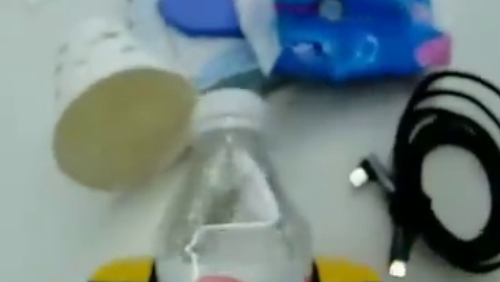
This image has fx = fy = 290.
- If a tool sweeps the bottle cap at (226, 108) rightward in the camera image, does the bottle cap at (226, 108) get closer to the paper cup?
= no
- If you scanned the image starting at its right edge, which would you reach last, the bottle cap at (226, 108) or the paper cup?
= the paper cup
